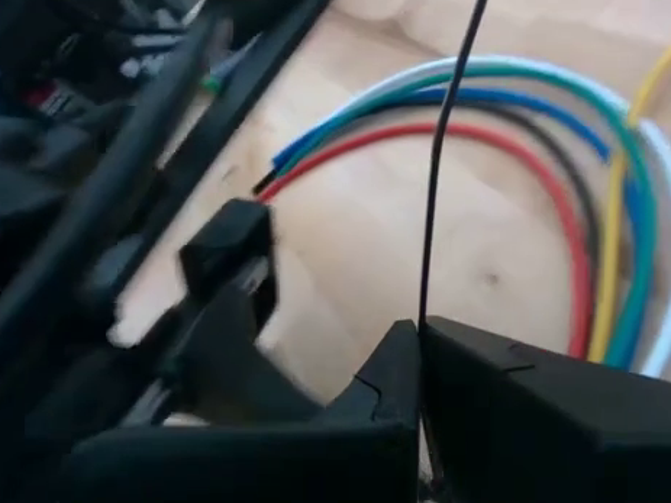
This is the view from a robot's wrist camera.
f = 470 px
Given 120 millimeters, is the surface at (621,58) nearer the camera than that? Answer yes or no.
No

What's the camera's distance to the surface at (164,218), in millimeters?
359 millimeters

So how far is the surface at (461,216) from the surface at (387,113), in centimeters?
9 centimeters

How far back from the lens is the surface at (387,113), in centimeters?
26 centimeters

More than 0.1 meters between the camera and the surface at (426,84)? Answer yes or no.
Yes

